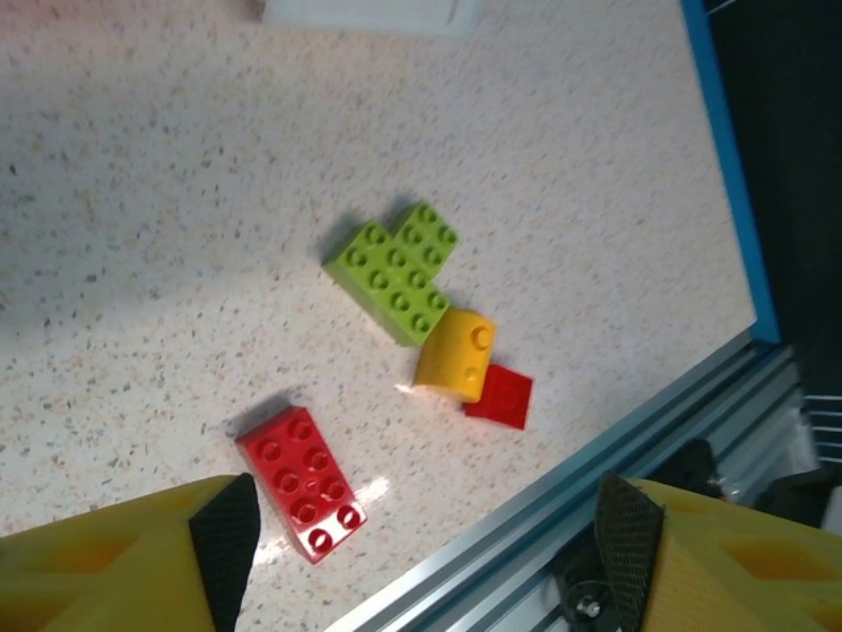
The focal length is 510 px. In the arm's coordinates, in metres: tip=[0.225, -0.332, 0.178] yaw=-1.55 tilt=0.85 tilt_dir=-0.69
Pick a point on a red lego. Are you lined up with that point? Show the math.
Red lego: at (287, 453)
Spot straight below the gripper: (211, 433)
Error right in the picture: about 0.027 m
Error up in the picture: about -0.009 m
Picture right, in the arm's axes = (cos(yaw), sin(yaw)) = (cos(-1.55), sin(-1.55)) = (0.021, -1.000)
Picture up, in the arm's axes = (-sin(yaw), cos(yaw)) = (1.000, 0.021)
Move = error right * picture right + error up * picture up = 0.027 * (0.021, -1.000) + (-0.009) * (1.000, 0.021) = (-0.008, -0.027) m
Target = tip + move = (0.225, -0.332) + (-0.008, -0.027) = (0.217, -0.359) m
Distance to move = sqrt((-0.008)^2 + (-0.027)^2) = 0.028 m
Lined up (within 0.02 m)? 0.028 >= 0.02, so no
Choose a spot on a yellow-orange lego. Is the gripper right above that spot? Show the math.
Yellow-orange lego: at (454, 361)
Spot straight below the gripper: (211, 433)
Error right in the picture: about 0.114 m
Error up in the picture: about 0.035 m
Picture right, in the arm's axes = (cos(yaw), sin(yaw)) = (cos(-1.55), sin(-1.55)) = (0.021, -1.000)
Picture up, in the arm's axes = (-sin(yaw), cos(yaw)) = (1.000, 0.021)
Move = error right * picture right + error up * picture up = 0.114 * (0.021, -1.000) + 0.035 * (1.000, 0.021) = (0.037, -0.113) m
Target = tip + move = (0.225, -0.332) + (0.037, -0.113) = (0.262, -0.445) m
Distance to move = sqrt(0.037^2 + (-0.113)^2) = 0.119 m
Lined up (within 0.02 m)? 0.119 >= 0.02, so no
